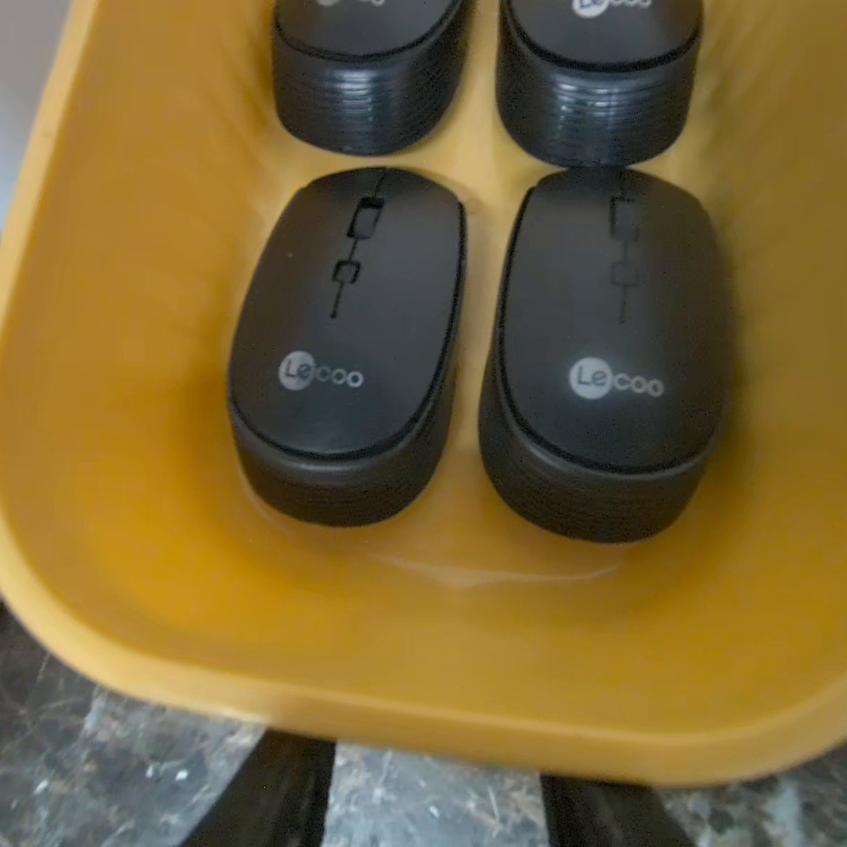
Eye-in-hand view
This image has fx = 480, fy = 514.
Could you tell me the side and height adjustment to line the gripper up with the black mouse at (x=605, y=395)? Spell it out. right by four centimetres, up by four centimetres
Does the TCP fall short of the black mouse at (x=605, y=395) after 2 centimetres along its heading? yes
